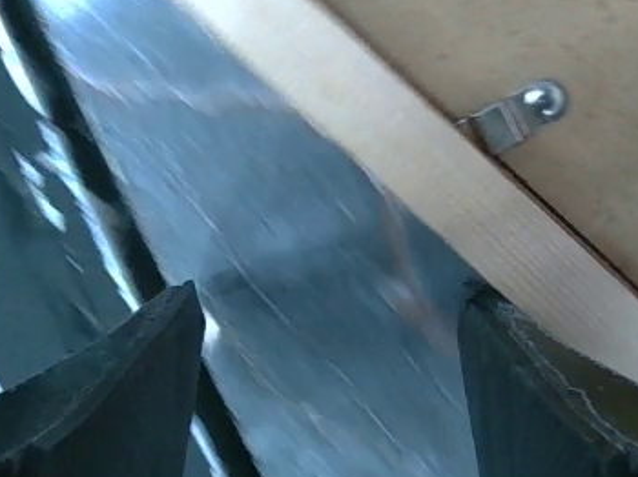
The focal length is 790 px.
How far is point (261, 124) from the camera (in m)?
0.150
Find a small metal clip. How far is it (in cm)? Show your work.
Location: (498, 128)
Endpoints: (473, 140), (565, 93)
Size in pixels = sqrt((565 - 473)^2 + (140 - 93)^2) = 103 px
True size ≈ 1.8 cm
Depth = focal length * true size / size in pixels = 790 * 1.8 / 103 = 13.8 cm
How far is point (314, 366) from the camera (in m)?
0.160
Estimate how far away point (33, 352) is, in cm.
16.6
